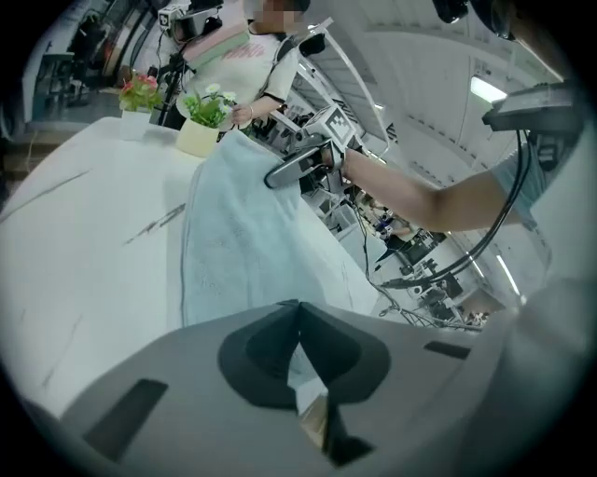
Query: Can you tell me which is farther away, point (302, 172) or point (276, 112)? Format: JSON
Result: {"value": "point (276, 112)"}
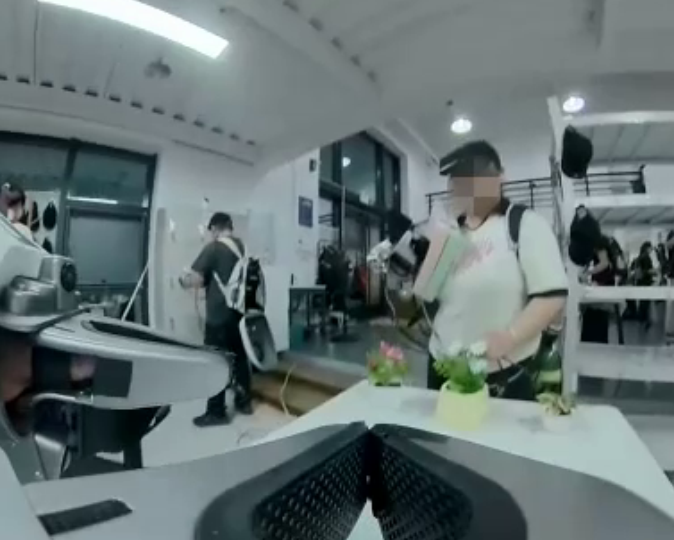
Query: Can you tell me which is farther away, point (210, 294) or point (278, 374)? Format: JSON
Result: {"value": "point (278, 374)"}
